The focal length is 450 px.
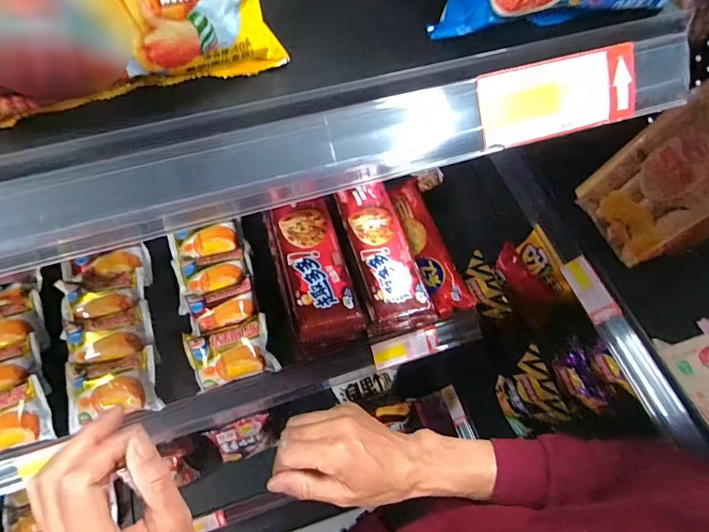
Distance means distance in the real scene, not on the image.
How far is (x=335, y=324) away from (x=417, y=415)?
35.85 inches

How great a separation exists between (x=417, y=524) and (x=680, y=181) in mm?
480

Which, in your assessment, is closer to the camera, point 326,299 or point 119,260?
point 326,299

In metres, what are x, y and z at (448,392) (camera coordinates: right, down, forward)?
(0.231, 0.311, 1.123)

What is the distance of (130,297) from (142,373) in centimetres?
10.3

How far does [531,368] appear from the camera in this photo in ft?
3.143

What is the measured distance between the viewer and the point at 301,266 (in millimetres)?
502

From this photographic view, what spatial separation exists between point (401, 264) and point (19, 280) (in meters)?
0.498

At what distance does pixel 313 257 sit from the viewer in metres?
0.510

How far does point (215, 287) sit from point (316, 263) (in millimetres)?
164

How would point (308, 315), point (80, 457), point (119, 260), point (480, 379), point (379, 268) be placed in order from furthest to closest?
1. point (480, 379)
2. point (119, 260)
3. point (379, 268)
4. point (308, 315)
5. point (80, 457)

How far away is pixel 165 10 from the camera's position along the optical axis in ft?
0.556

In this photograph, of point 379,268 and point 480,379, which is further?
point 480,379

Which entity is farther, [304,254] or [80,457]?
[304,254]

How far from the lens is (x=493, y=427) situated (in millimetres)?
1114

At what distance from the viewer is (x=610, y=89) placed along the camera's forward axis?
0.248 meters

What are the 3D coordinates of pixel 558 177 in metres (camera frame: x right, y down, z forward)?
(0.305, -0.133, 0.676)

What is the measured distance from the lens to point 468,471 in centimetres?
40.8

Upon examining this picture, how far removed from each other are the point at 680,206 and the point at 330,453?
19.72 inches

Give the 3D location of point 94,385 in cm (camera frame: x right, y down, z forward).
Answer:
(-30.0, 13.7, 51.8)

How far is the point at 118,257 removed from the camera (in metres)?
0.608

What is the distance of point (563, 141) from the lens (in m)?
0.658

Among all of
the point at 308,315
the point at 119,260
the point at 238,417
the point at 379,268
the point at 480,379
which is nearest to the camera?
the point at 308,315
